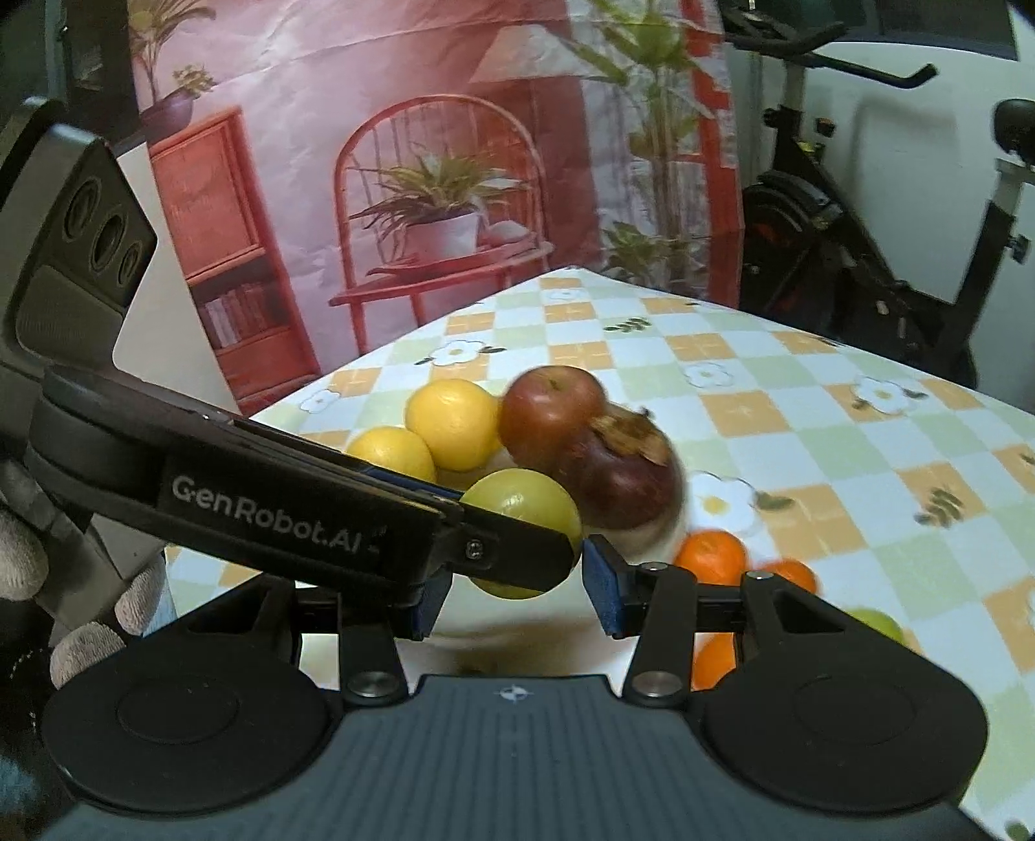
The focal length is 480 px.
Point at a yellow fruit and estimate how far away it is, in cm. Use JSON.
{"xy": [451, 413], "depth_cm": 28.1}
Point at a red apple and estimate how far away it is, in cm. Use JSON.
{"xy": [551, 401], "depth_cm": 26.5}
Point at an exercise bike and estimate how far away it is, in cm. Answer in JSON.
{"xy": [817, 273], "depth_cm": 93.4}
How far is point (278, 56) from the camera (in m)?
0.589
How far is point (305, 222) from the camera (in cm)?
77.2
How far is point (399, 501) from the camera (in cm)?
8.4
